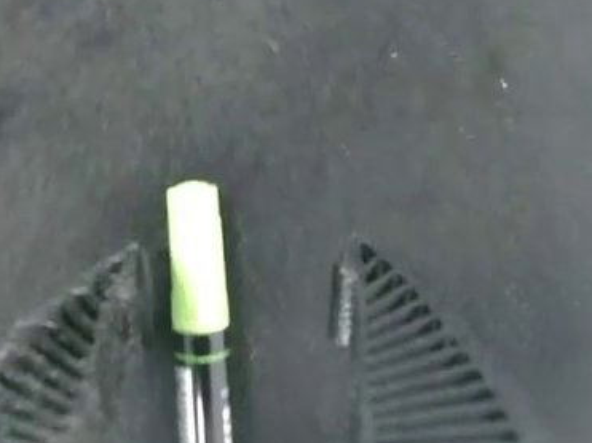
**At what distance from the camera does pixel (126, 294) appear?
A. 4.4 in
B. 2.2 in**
A

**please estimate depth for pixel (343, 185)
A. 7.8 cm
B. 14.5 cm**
B

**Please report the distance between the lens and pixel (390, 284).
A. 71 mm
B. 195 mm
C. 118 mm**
C

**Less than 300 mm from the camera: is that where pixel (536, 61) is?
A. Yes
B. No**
A

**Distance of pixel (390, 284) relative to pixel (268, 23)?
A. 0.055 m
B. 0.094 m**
A

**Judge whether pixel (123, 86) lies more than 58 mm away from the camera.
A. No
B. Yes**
B

